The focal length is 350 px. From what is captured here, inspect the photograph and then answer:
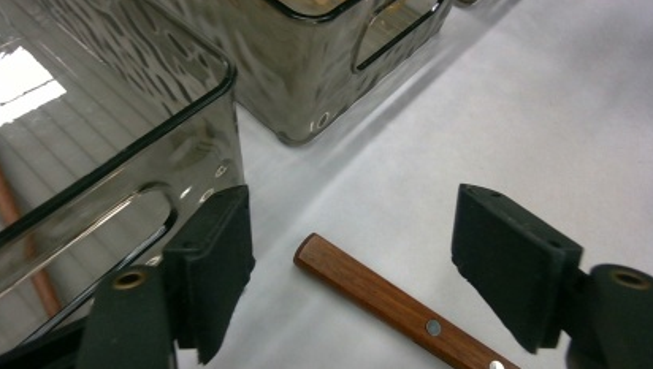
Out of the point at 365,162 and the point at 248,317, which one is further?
the point at 365,162

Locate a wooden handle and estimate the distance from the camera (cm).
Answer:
[401,306], 13.8 cm

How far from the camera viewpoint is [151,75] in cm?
14.6

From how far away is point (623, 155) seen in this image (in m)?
0.21

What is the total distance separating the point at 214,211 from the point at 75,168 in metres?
0.12

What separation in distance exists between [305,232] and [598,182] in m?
0.17

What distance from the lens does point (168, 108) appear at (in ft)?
0.53

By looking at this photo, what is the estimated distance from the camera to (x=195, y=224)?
0.247 feet

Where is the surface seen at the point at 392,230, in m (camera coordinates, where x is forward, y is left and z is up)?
(0.164, -0.031, -0.022)

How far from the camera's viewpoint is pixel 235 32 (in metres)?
0.14

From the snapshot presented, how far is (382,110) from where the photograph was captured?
199 mm

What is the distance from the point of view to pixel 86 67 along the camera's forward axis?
0.18 metres

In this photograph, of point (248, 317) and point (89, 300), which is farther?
point (248, 317)

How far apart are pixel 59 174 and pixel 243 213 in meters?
0.12

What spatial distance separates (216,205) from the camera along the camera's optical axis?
0.08m

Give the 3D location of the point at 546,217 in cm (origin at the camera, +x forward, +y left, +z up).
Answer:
(17.9, -11.4, -1.7)

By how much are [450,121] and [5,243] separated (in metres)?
0.20

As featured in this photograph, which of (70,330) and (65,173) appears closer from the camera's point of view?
(70,330)
